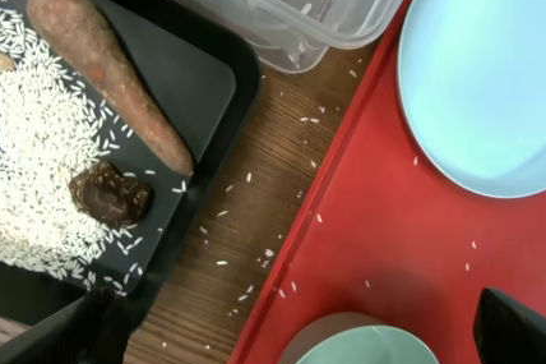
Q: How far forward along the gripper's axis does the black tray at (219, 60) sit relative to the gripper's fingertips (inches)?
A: 7.6
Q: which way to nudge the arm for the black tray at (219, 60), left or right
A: left
